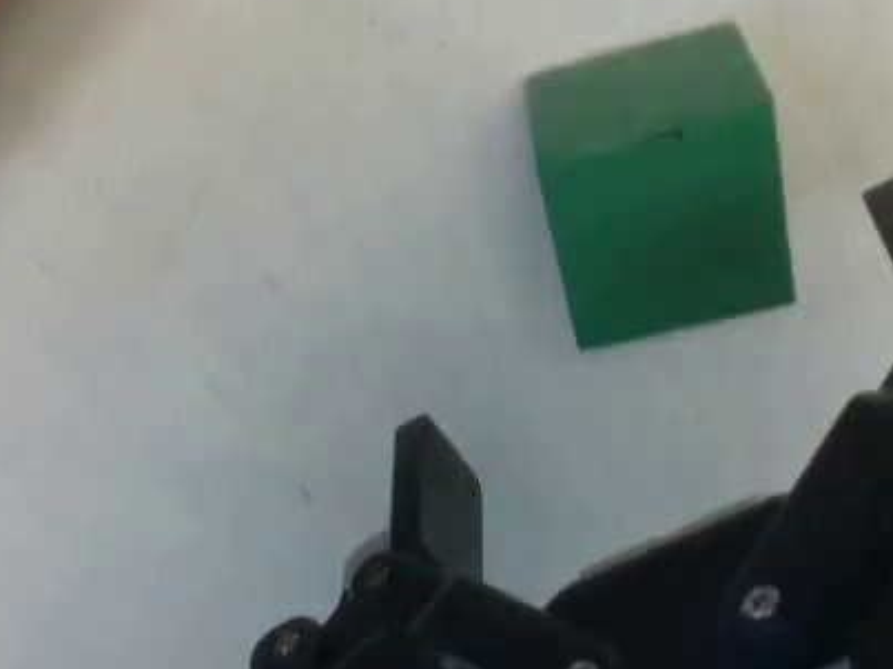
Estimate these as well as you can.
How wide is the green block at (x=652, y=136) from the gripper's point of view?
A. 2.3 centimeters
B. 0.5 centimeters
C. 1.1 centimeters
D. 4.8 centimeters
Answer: D. 4.8 centimeters
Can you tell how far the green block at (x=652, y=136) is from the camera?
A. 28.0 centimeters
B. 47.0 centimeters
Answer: A. 28.0 centimeters
